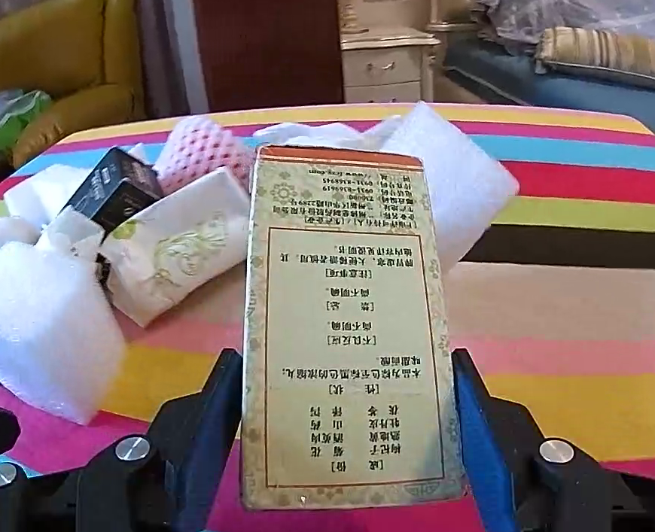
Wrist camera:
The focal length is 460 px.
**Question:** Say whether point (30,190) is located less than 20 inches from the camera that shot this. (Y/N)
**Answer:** Y.

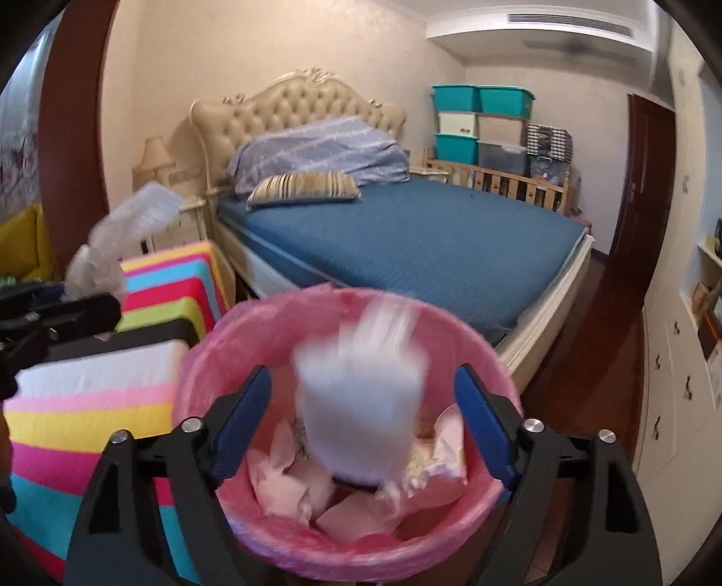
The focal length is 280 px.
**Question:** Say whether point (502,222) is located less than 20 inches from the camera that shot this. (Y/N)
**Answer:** N.

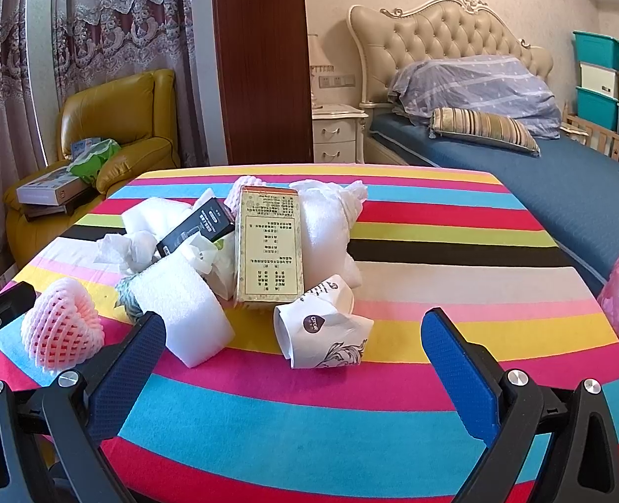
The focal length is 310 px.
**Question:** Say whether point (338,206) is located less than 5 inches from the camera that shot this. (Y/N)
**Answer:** N.

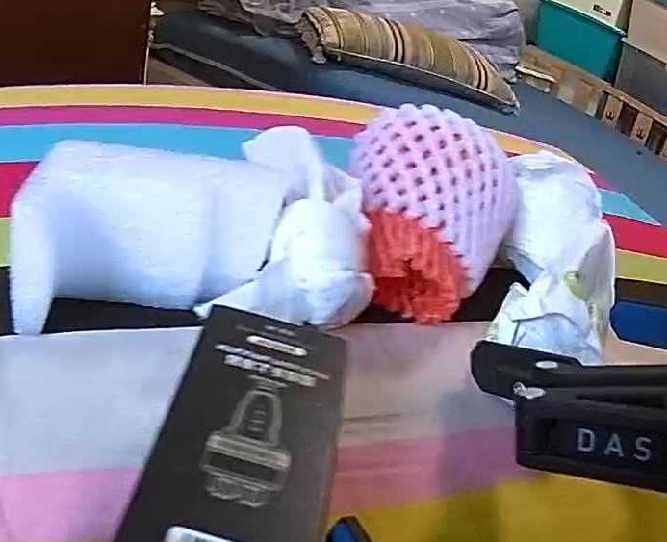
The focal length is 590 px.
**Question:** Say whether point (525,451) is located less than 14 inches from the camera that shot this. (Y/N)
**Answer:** Y.

